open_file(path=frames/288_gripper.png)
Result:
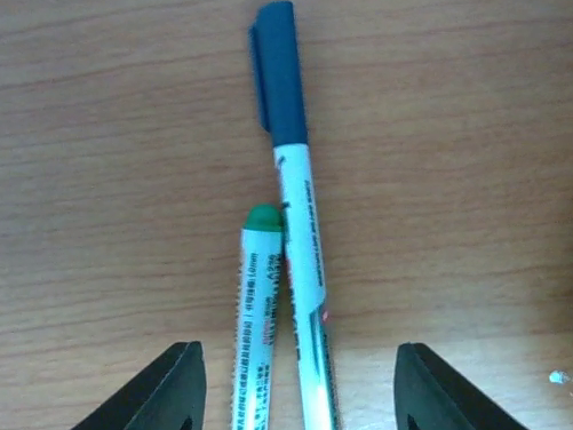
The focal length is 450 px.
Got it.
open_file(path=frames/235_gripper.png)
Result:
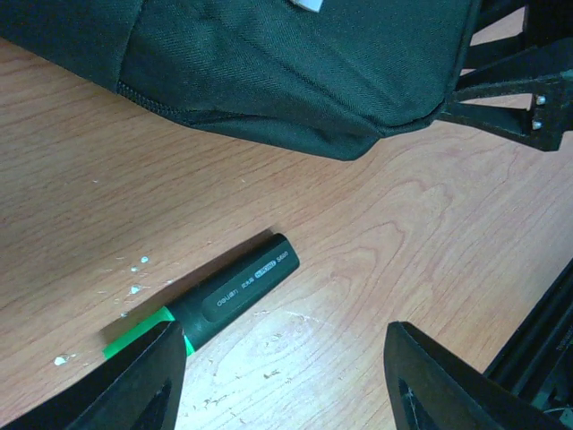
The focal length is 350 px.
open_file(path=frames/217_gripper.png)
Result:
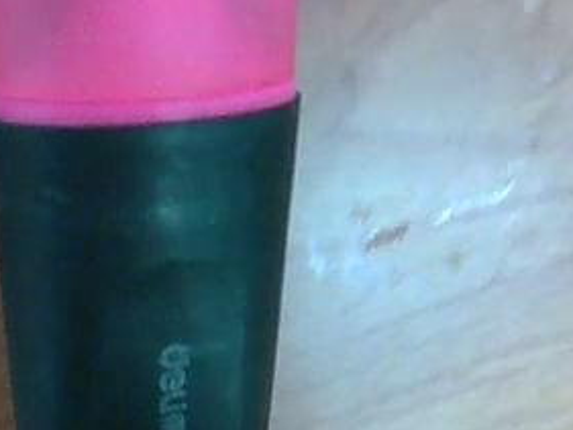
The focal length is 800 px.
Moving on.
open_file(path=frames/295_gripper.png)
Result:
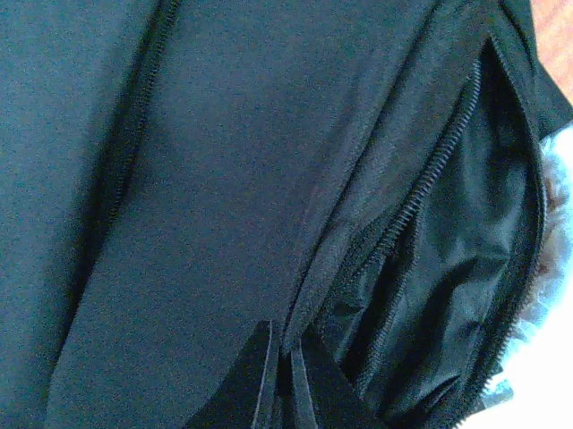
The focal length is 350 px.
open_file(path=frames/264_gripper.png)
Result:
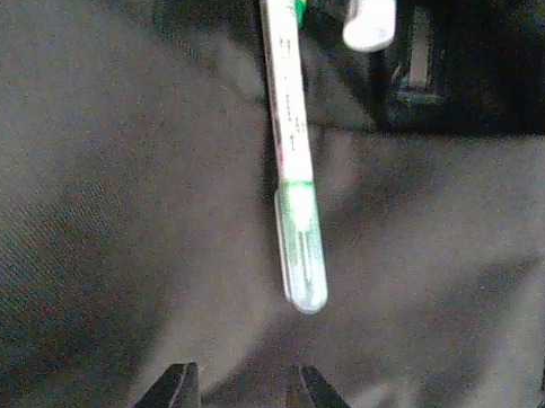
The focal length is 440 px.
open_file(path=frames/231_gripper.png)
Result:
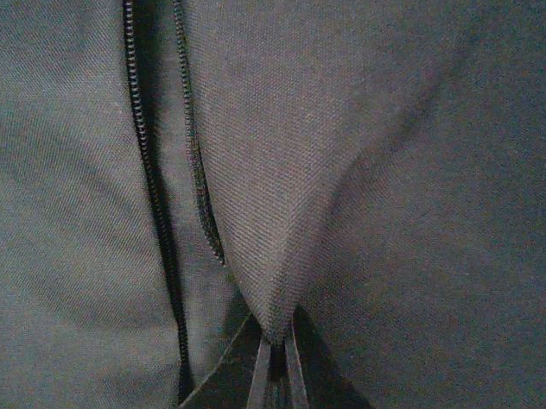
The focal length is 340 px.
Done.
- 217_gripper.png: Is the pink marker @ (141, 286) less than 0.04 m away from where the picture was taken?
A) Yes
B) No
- B)
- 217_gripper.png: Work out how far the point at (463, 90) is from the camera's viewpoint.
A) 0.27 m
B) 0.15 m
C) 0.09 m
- C)
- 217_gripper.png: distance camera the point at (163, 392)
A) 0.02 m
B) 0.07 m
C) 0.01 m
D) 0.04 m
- B)
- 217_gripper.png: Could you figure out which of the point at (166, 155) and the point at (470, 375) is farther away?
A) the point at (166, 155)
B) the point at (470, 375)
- B)
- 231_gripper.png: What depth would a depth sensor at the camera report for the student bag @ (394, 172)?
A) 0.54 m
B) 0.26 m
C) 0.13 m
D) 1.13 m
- C)
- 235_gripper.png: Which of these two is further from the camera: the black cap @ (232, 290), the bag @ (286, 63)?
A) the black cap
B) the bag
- A)
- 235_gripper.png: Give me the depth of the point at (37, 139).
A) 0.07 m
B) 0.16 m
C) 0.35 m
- B)
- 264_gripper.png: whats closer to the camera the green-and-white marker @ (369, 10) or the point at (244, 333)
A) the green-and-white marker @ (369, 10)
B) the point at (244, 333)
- B)
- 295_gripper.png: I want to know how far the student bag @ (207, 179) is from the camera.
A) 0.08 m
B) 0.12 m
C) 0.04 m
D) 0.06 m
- B)
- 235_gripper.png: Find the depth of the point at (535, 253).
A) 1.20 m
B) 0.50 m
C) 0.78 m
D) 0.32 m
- D)
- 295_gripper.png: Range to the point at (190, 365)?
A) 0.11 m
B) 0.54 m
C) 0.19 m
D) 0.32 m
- A)
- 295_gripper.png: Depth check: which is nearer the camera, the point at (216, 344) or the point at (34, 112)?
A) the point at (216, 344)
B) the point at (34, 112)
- A)
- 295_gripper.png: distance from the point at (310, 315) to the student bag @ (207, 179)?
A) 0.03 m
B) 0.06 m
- B)
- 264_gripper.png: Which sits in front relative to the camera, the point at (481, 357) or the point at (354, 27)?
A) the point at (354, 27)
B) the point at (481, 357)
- B)
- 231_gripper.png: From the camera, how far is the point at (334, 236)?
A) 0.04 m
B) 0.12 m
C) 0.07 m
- B)
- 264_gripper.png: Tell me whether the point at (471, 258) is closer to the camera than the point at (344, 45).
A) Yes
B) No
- A)
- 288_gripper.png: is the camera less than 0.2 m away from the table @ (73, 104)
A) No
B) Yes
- B)
